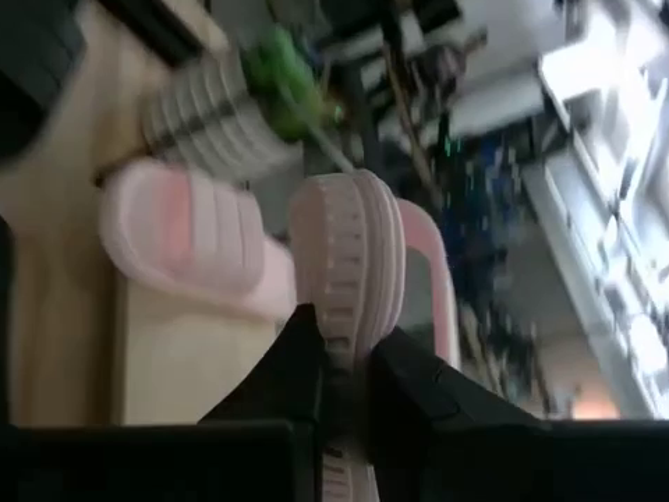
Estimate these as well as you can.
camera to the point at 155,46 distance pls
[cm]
Around 51.1 centimetres.

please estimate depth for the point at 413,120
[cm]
Around 357.8 centimetres.

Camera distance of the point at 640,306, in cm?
Around 397.7 centimetres.

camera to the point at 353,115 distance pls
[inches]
Around 142.9 inches.

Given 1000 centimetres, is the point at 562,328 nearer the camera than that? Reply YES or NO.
YES.

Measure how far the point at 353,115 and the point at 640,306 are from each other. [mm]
Around 2898 millimetres.

